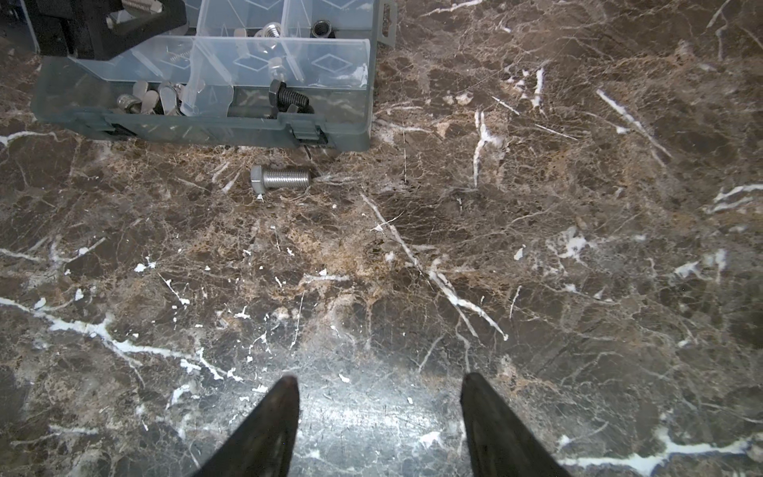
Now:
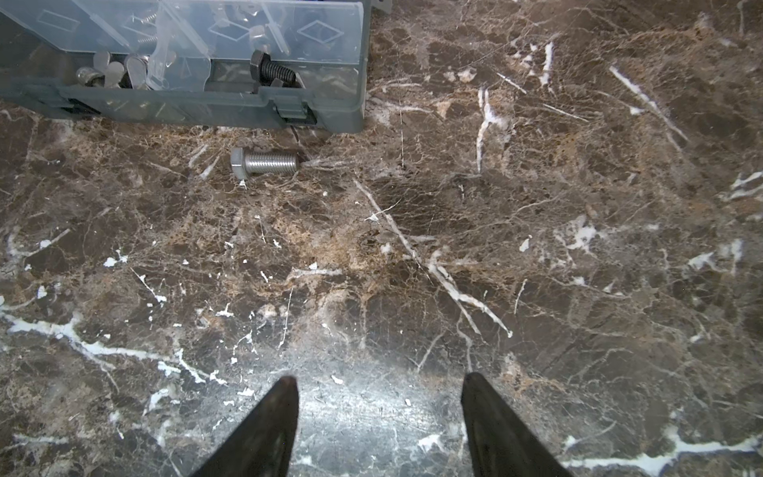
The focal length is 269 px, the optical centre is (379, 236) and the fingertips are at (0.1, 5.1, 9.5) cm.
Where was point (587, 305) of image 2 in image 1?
[578, 311]
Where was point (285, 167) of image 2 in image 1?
[299, 183]
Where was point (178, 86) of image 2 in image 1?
[204, 110]
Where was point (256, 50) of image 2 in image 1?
[274, 79]
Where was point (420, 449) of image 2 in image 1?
[421, 445]
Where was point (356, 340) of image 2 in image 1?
[362, 341]
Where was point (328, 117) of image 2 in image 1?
[337, 137]
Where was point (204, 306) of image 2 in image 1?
[224, 308]
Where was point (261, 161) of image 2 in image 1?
[278, 177]
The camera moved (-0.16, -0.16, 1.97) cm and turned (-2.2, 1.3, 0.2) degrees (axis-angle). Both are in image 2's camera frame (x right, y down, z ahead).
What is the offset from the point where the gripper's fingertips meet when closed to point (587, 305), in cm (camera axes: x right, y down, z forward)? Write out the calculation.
Same point in image 1: (578, 311)
Lens distortion: small
With the camera's turn undone = (578, 311) rotated by (2.2, -1.3, -0.2) degrees = (567, 298)
Disparity in x = 567 - 587 = -20 px
Pixels from centre = 567 - 379 = 188 px
Depth = (focal length * move right - pixels from centre * move ahead) / disparity = (269 * (-0.16) - 188 * 1.97) / (-20) = (-43.04 - 370.36) / (-20) = -413.4 / (-20) = 20.7 cm
Right of the camera: about 16.0 cm
Down from the camera: about 5.0 cm
Offset = (right, down, depth) - fingertips = (16.0, 5.0, 20.7) - (0.1, 5.1, 9.5) = (15.9, -0.1, 11.2) cm
Between the fingers? no
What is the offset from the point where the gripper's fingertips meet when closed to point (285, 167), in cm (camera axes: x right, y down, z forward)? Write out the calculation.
Same point in image 1: (299, 183)
Lens distortion: small
With the camera's turn undone = (299, 183) rotated by (2.2, -1.3, -0.2) degrees = (291, 172)
Disparity in x = 291 - 285 = 6 px, too small to triangulate
Depth: about 22.2 cm
Right of the camera: about -7.8 cm
Down from the camera: about -5.3 cm
Offset = (right, down, depth) - fingertips = (-7.8, -5.3, 22.2) - (0.1, 5.1, 9.5) = (-7.9, -10.4, 12.7) cm
Between the fingers? no
